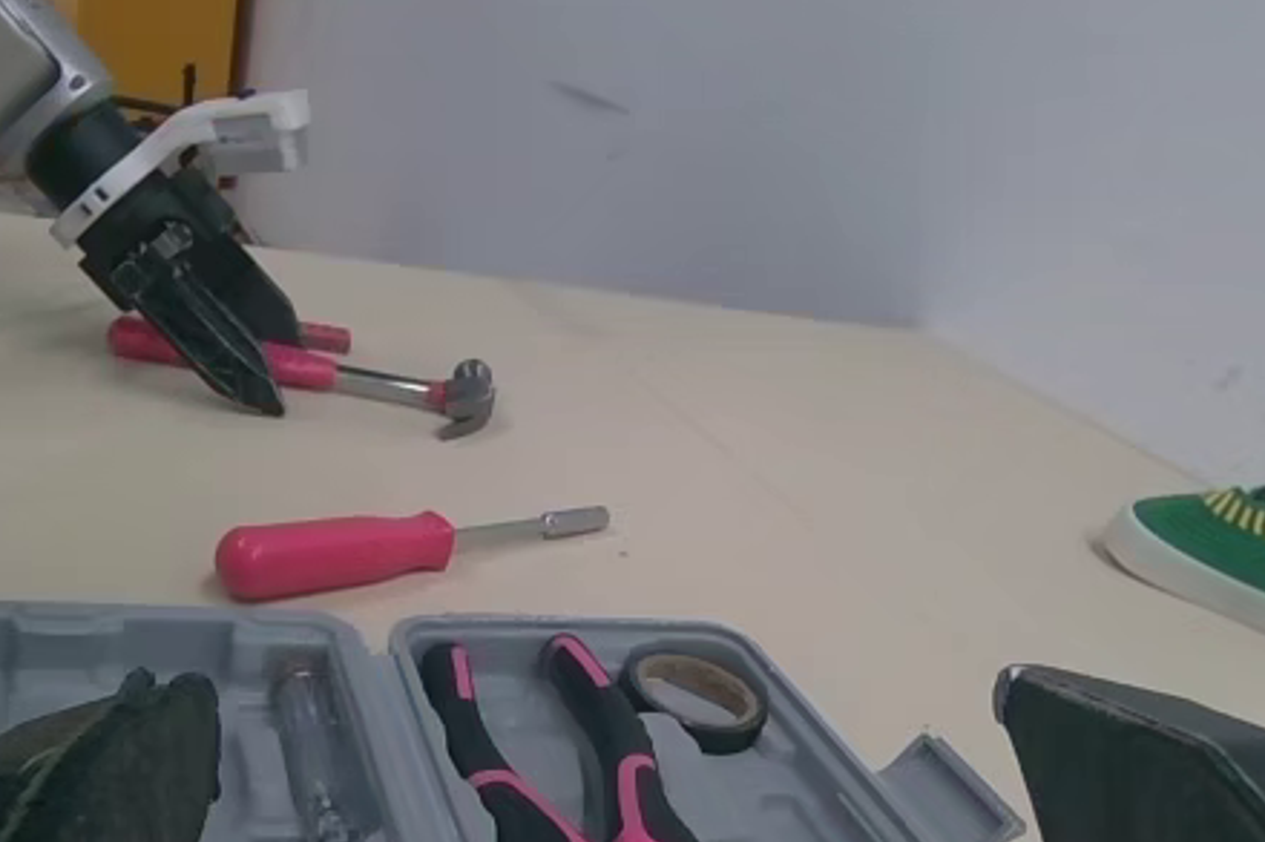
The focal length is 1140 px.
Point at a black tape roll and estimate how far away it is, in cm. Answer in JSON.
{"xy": [656, 673], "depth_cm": 34.3}
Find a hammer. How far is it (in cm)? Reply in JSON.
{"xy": [464, 398], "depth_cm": 52.1}
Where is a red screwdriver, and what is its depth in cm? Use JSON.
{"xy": [311, 556], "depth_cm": 35.8}
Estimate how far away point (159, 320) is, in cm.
46.6
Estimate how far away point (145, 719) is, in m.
0.083
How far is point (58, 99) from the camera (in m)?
0.446
